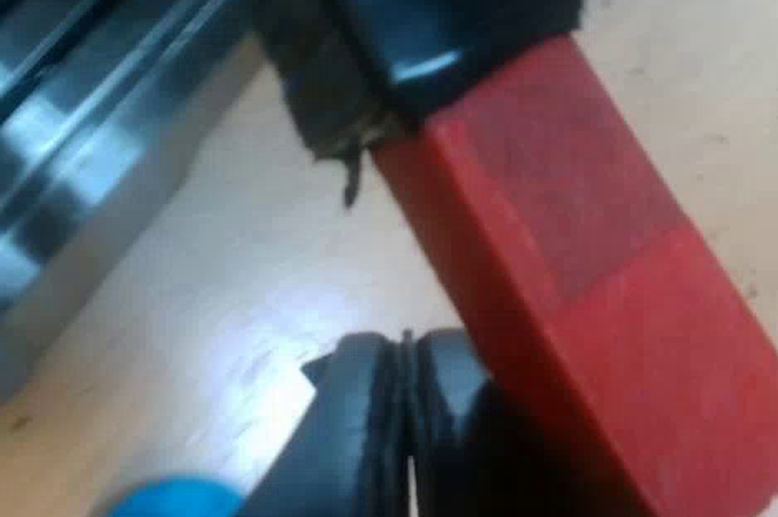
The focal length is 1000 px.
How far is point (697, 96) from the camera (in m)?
0.323
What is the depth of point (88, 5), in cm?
22.6
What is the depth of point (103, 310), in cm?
26.1
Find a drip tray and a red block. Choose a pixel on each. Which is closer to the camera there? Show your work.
Drip tray: at (38, 22), depth ≈ 22.3 cm
Red block: at (599, 309), depth ≈ 7.5 cm
Depths: 7.5 < 22.3
Answer: red block
